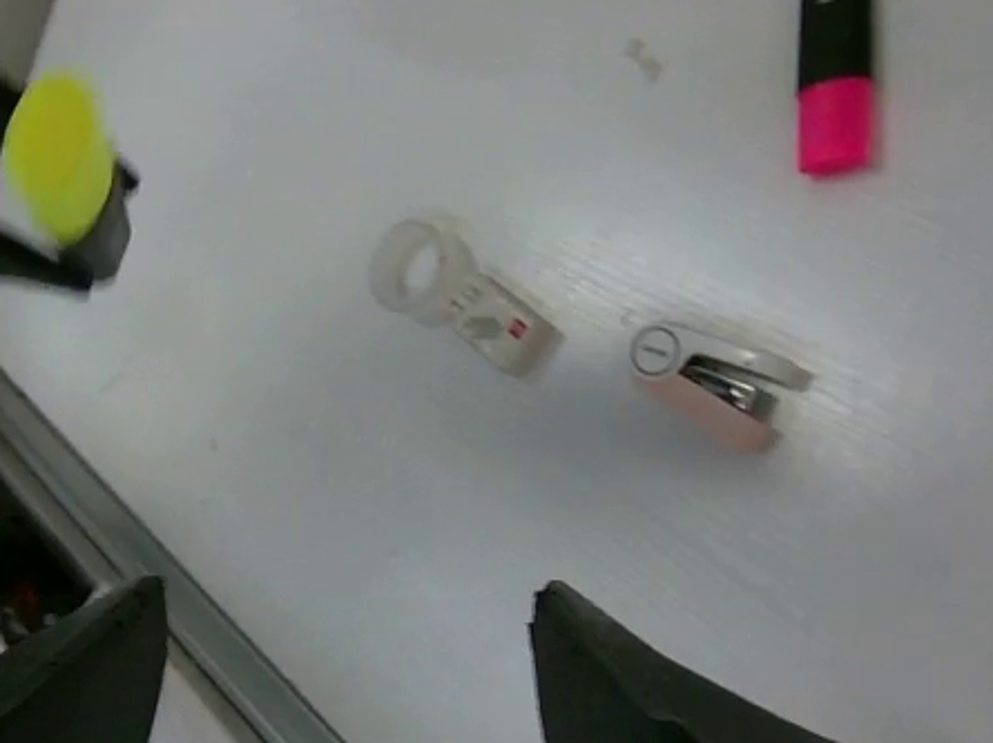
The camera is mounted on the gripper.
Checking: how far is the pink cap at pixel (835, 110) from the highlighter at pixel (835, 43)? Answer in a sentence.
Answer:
The Euclidean distance from the pink cap at pixel (835, 110) to the highlighter at pixel (835, 43) measures 2.8 cm.
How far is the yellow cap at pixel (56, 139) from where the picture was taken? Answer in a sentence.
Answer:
The distance from the camera to the yellow cap at pixel (56, 139) is 16.9 cm.
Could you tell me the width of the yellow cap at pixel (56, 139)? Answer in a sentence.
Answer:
The true width of the yellow cap at pixel (56, 139) is 2.0 cm.
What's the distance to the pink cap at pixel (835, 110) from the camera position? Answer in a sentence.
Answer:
Along the camera's viewing axis, the pink cap at pixel (835, 110) is 34.4 cm out.
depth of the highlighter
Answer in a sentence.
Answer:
From the lens, the highlighter is about 34.6 cm away.
